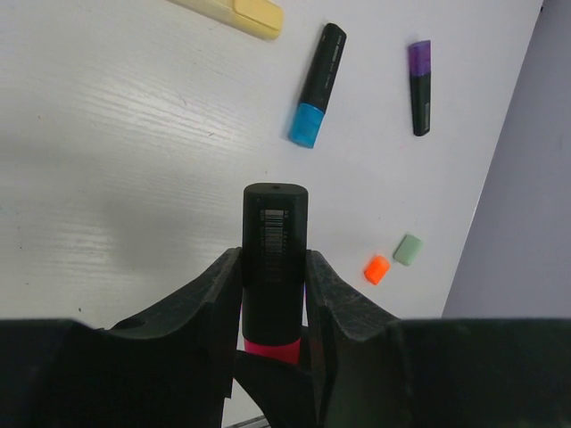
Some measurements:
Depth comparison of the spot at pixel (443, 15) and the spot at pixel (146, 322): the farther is the spot at pixel (443, 15).
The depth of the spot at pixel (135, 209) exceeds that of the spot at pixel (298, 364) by 77 mm.
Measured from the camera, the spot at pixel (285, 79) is 286 mm away.
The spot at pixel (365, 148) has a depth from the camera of 375 mm.
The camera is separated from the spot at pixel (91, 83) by 200 mm.
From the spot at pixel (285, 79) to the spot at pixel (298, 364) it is 222 mm.
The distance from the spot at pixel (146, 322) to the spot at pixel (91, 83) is 181 mm.
